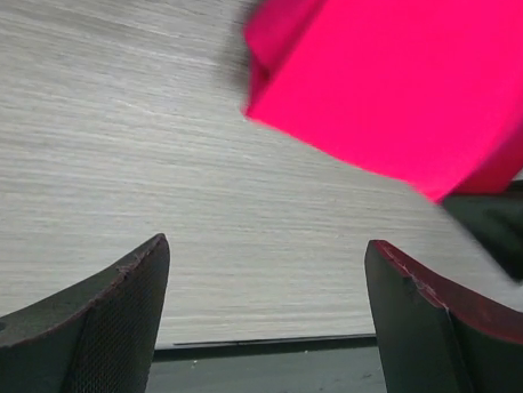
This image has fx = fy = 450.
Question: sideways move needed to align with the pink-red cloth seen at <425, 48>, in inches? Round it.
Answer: right: 3

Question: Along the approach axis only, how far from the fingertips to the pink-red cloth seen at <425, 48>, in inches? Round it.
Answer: 6

